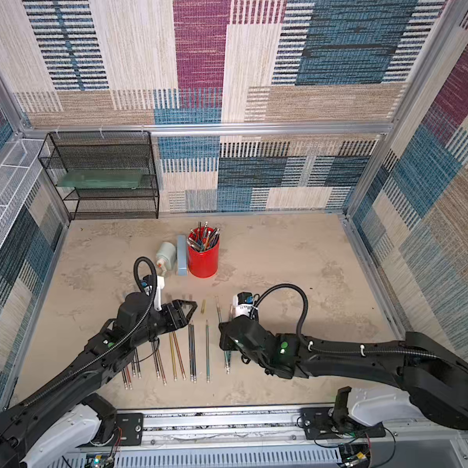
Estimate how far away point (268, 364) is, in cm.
61.6
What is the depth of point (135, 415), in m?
0.766
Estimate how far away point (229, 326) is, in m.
0.657
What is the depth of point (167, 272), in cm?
104.5
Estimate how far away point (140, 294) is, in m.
0.643
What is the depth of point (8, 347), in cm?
88.7
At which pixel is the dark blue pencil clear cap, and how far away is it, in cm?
(190, 334), 90.6 cm
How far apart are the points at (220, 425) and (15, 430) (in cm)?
51.2
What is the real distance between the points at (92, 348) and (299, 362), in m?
0.401
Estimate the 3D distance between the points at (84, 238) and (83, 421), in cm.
70.6
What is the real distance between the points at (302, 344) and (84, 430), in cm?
47.3
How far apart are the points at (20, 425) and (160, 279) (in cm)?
40.3
